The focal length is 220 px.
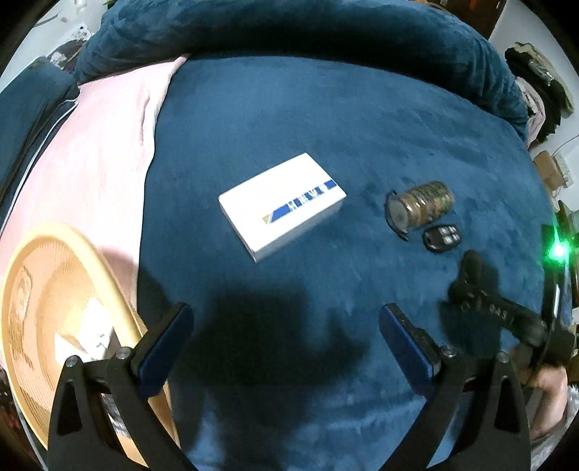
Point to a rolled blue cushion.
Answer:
(289, 32)

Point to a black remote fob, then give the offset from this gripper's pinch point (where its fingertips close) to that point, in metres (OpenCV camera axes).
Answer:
(442, 237), offset (0.190, -0.040, 0.098)

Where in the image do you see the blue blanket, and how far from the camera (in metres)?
(325,126), 0.289 metres

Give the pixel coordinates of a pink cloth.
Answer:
(97, 144)

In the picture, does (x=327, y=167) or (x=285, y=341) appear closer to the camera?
(x=285, y=341)

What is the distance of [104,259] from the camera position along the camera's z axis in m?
0.110

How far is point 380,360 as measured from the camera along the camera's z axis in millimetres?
186

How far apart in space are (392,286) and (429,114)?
0.372m

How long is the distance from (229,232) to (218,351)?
0.396 feet

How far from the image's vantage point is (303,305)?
0.667 ft

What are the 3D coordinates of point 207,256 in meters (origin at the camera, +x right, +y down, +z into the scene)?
(-0.083, 0.015, 0.215)

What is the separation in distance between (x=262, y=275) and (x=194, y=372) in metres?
0.121

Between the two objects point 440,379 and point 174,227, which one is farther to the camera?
point 174,227

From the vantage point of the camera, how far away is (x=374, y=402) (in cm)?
16.8

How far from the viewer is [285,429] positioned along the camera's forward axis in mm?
157

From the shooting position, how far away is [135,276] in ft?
0.661

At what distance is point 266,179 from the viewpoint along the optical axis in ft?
0.673

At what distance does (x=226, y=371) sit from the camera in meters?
0.177

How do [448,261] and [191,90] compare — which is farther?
[191,90]

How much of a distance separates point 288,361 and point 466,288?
21.9 cm

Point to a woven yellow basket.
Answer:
[21, 290]

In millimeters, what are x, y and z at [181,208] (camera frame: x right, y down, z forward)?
(-123, -39, 233)
